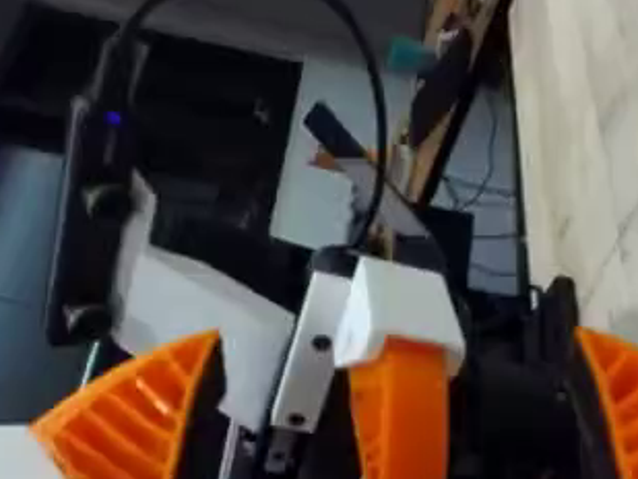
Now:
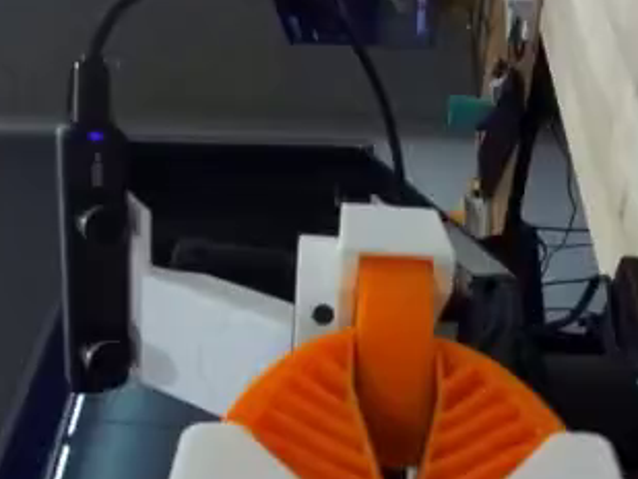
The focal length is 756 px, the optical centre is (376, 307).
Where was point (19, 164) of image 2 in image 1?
out of view
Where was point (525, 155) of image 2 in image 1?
[459, 118]
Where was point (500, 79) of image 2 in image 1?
[449, 33]
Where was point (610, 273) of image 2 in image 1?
[542, 286]
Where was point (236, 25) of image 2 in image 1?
out of view
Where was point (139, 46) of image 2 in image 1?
out of view
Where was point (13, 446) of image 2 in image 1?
out of view
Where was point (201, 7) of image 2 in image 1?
out of view
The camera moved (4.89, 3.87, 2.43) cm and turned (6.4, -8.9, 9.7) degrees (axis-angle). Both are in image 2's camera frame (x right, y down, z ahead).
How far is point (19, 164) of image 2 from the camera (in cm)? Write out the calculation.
Same point in image 1: out of view, so can't triangulate
Depth ≈ 291.5 cm
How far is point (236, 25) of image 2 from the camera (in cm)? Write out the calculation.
Same point in image 1: out of view, so can't triangulate
Depth ≈ 275.0 cm
